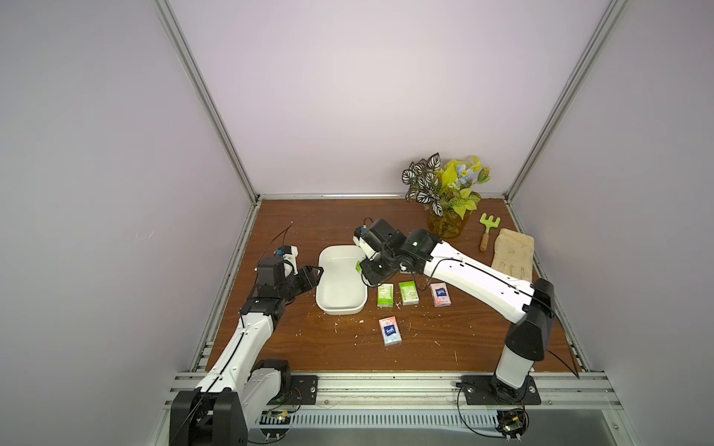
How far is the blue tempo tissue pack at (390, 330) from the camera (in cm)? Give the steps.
Physical span ≈ 8.1 cm
Edges: (387, 317), (394, 344)
Span in the image = √((394 - 387)² + (344 - 317)²) = 28 px
Focal length ≈ 270 px
Depth = focal length · physical span / span in the image = 270 · 8.1 / 28 = 78.1 cm
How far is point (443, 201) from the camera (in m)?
0.895
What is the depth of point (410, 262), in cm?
51.9
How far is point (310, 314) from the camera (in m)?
0.894
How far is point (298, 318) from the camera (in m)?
0.892
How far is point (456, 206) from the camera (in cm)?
90.9
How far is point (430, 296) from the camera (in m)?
0.926
